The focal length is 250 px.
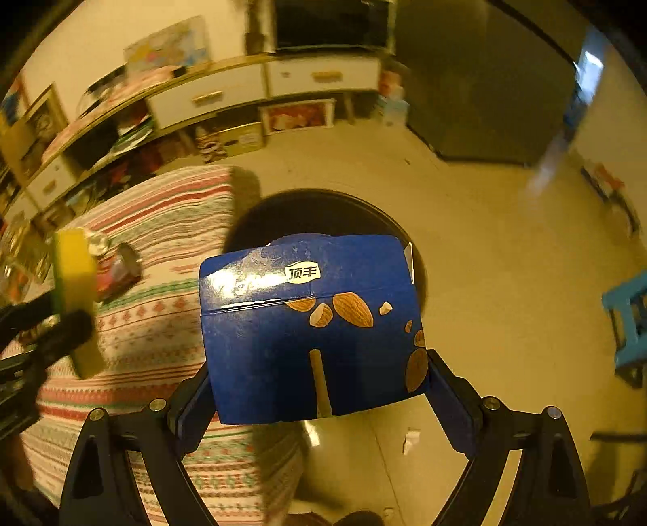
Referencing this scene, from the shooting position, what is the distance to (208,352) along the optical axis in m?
0.09

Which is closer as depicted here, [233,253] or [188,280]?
[233,253]

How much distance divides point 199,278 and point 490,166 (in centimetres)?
131.1

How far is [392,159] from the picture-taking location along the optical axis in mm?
869

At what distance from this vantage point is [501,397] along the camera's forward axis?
45.1cm

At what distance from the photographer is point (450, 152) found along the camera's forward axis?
843mm

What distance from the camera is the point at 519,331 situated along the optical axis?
529mm

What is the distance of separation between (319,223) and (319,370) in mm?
319

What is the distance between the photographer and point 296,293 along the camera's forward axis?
93 millimetres

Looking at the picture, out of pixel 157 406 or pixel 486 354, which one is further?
pixel 486 354

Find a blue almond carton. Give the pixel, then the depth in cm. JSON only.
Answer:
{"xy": [311, 328], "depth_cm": 9.1}

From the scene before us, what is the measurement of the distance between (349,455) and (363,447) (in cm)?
3.3

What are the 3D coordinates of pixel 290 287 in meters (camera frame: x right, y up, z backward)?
(-0.013, -0.001, -0.093)

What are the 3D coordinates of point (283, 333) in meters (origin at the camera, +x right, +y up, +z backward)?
(-0.015, -0.018, -0.090)

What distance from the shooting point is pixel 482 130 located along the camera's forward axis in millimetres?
734

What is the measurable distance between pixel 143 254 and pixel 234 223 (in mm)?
139

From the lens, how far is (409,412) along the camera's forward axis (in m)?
0.45

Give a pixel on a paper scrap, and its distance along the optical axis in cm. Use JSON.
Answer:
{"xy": [411, 439], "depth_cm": 42.5}

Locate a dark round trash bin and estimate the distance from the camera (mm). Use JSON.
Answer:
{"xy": [259, 219], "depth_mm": 324}

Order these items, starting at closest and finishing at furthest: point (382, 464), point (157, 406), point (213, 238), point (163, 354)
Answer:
point (157, 406), point (163, 354), point (213, 238), point (382, 464)
